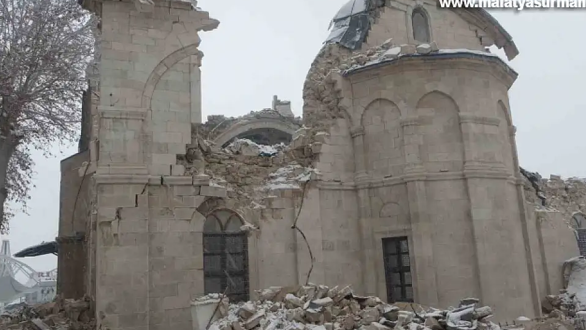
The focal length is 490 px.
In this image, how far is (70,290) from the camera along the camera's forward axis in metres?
13.9

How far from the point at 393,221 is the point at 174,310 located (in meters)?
5.45

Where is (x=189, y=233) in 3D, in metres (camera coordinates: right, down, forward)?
(-2.11, 1.39, 9.95)

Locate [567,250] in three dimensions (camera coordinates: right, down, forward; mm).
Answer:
(8391, 2615, 14726)

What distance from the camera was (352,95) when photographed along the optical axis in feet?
42.1

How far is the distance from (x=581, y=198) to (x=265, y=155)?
1185 cm

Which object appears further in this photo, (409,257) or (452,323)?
(409,257)

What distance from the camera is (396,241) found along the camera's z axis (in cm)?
1172

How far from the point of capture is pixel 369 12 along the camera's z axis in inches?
569

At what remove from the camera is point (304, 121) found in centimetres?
1285

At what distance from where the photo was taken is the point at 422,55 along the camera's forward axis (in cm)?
1197

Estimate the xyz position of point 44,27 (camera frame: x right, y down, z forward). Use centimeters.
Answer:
(-767, -424, 1511)

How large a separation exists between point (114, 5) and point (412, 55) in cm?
698

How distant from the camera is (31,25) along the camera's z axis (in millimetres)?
14987

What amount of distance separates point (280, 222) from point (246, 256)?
1157mm

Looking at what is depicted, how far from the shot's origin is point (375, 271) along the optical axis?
1179 centimetres

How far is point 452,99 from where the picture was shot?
12035mm

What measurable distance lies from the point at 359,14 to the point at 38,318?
11466 mm

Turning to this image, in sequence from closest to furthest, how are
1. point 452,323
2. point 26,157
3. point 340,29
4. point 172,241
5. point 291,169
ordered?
point 452,323 → point 172,241 → point 291,169 → point 340,29 → point 26,157

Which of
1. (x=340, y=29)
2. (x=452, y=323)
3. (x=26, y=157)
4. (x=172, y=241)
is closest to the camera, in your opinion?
(x=452, y=323)

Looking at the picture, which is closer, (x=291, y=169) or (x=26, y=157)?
(x=291, y=169)

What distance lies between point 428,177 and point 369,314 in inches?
202

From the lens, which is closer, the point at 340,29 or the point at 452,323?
the point at 452,323
